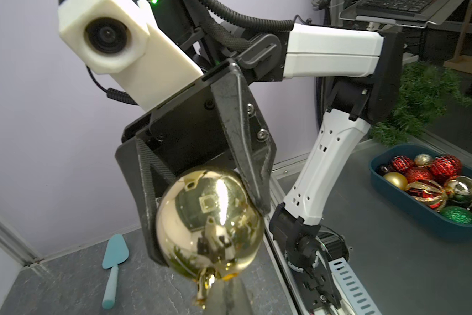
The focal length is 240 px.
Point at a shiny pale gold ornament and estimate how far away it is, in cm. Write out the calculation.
Location: (210, 221)
Edges: (174, 182), (242, 270)
Size in pixels = √((242 − 174)² + (270 − 182)²) = 111 px
Real size ≈ 4.7 cm
Distance = focal length × real size / size in pixels = 240 × 4.7 / 111 = 10.2 cm
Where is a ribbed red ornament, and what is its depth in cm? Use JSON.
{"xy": [447, 166], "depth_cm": 53.2}
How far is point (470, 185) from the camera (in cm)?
49.6
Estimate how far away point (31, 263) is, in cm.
74.7
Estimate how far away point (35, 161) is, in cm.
62.1
